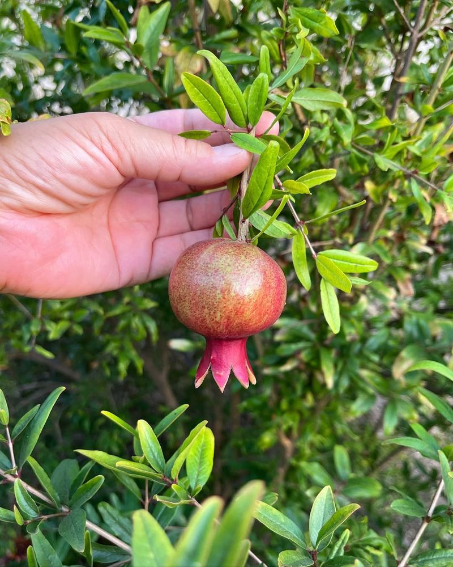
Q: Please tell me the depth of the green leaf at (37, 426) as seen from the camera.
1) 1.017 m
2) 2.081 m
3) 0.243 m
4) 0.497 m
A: 3)
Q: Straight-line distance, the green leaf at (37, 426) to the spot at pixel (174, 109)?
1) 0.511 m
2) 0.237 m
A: 2)
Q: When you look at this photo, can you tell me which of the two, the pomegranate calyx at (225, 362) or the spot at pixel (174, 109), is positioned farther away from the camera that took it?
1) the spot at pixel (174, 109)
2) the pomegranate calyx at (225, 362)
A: 1)
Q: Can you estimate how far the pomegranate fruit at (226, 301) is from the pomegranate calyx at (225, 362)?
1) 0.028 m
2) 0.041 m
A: 2)
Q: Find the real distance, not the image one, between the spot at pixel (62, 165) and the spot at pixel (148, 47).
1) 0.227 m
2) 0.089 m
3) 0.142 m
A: 2)
